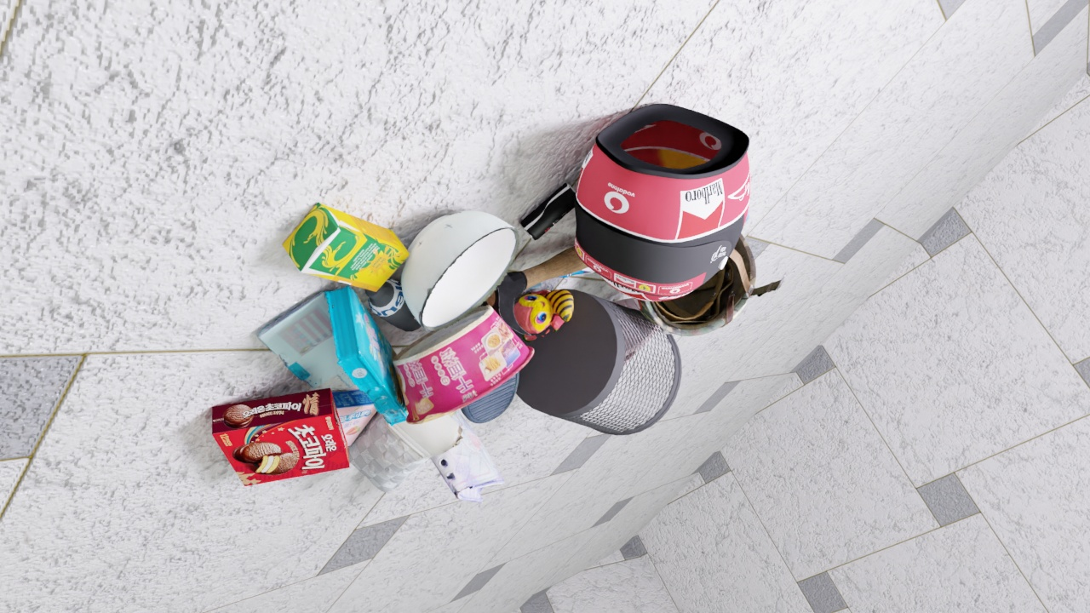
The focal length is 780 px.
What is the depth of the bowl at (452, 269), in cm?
89.3
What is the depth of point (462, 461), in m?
1.202
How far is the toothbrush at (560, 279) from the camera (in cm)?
118.0
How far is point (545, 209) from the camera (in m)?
0.982
